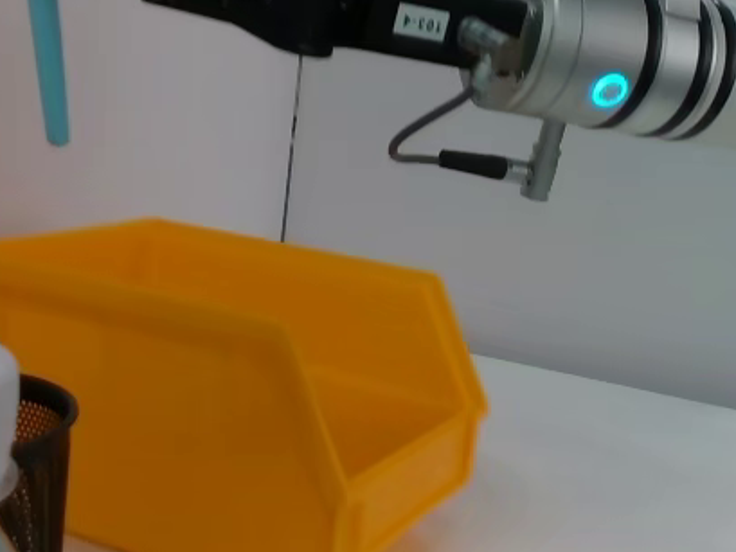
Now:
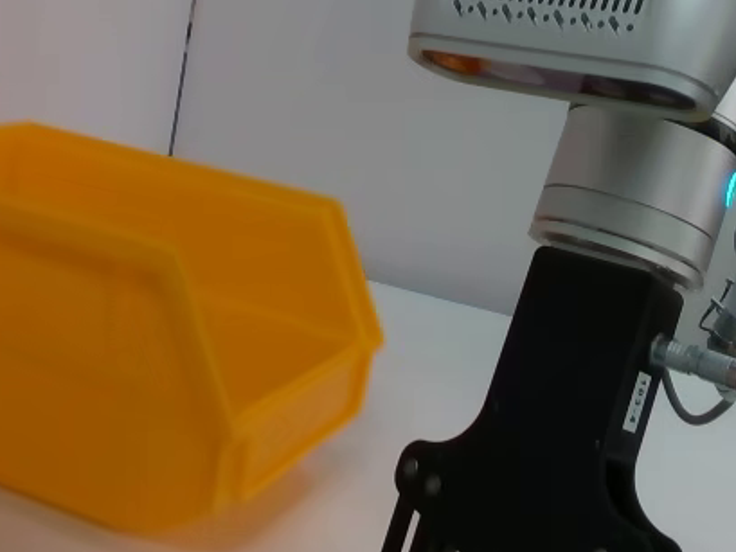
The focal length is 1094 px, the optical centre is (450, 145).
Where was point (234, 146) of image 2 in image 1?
[341, 230]
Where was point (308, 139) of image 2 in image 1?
[411, 219]
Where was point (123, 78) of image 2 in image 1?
[235, 172]
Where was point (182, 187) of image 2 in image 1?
[291, 270]
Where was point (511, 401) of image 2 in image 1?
moved
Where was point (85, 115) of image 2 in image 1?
[202, 209]
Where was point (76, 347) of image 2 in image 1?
[200, 422]
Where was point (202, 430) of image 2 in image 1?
[318, 496]
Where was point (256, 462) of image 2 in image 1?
[370, 527]
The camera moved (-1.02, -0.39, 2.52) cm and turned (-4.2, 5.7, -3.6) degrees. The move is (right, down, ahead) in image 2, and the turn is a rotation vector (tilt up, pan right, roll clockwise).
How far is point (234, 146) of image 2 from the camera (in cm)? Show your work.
Match in image 1: (341, 230)
Lens distortion: small
Without the rotation = (341, 230) rotated by (4.2, -5.7, 3.6) degrees = (227, 140)
Shift in x = 227 − 234 = -7 px, too small to triangulate
Depth ≈ 89.1 cm
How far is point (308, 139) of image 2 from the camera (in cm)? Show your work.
Match in image 1: (411, 219)
Lens distortion: small
Without the rotation = (411, 219) rotated by (4.2, -5.7, 3.6) degrees = (299, 133)
Shift in x = 299 − 308 = -9 px, too small to triangulate
Depth ≈ 87.7 cm
